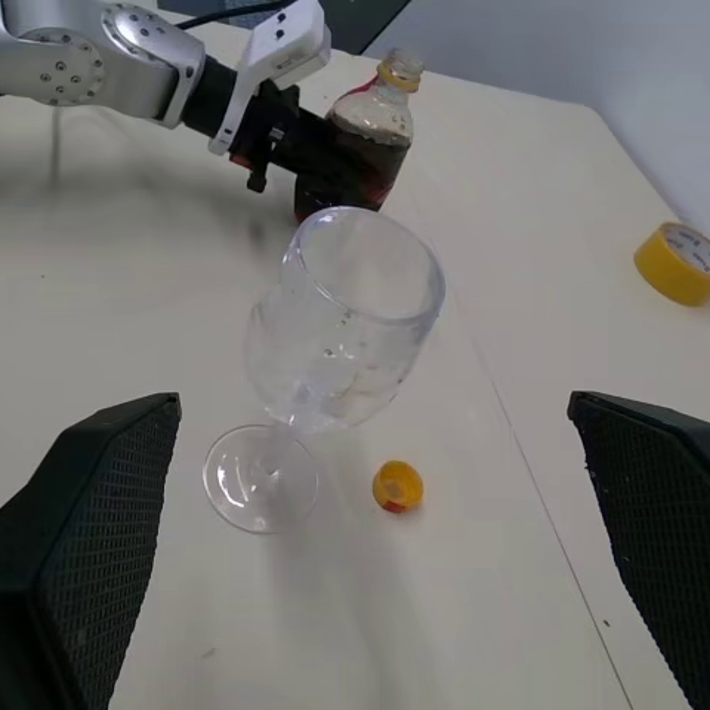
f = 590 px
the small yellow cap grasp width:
0.03 m
